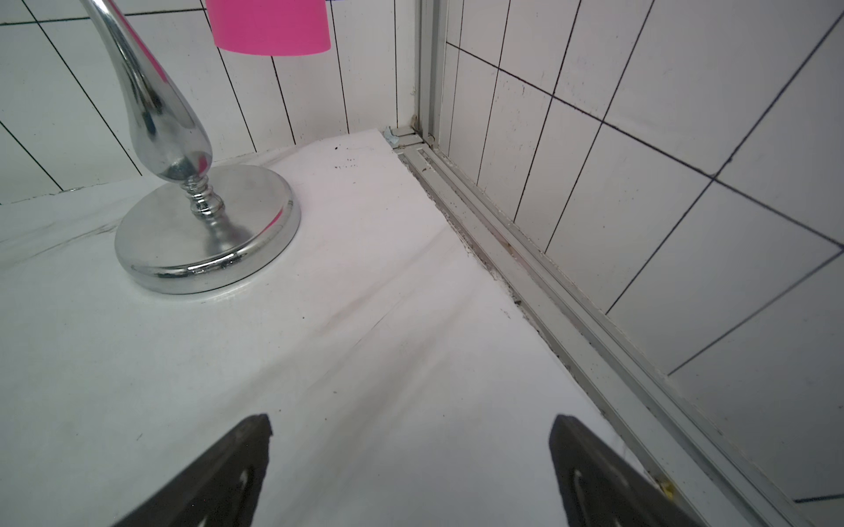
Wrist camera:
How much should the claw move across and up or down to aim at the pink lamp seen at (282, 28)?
Left by 8.9 centimetres / up by 13.2 centimetres
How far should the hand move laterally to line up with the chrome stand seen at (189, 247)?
Left by 18.0 centimetres
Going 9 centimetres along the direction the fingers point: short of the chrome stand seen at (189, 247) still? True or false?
True
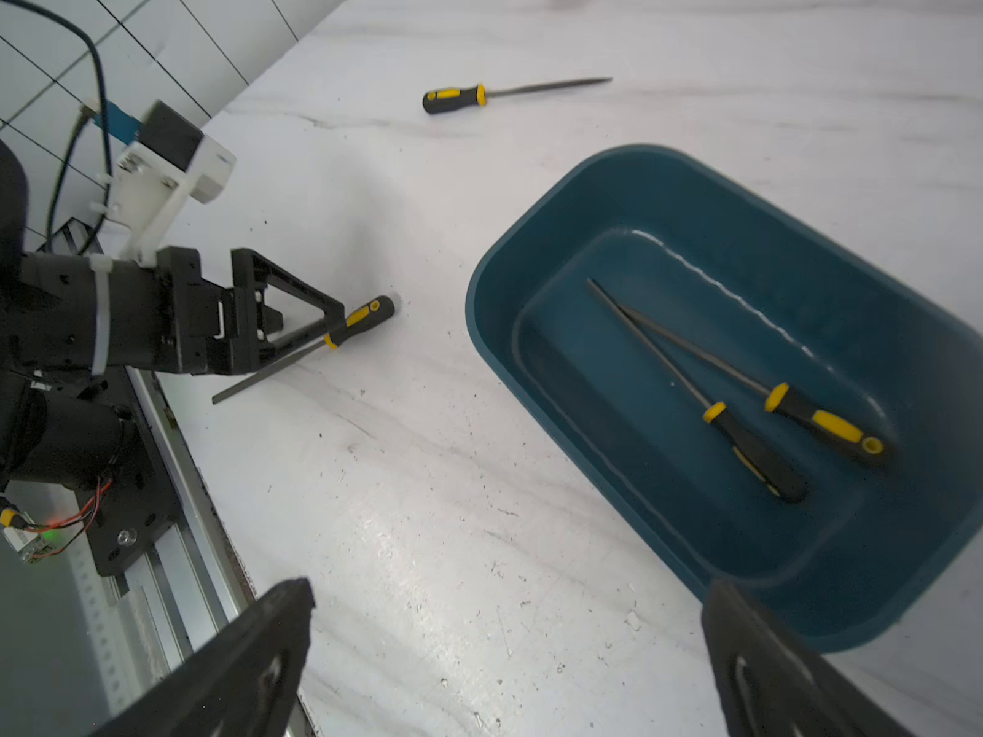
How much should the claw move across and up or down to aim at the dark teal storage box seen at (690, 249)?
Right by 12.2 centimetres / up by 3.0 centimetres
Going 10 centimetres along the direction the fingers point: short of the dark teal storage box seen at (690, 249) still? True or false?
True
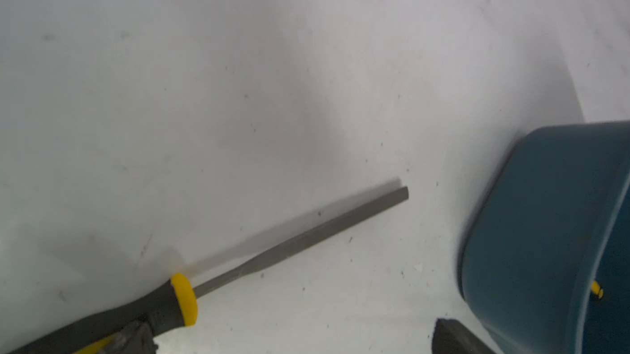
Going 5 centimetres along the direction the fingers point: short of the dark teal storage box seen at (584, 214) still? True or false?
True
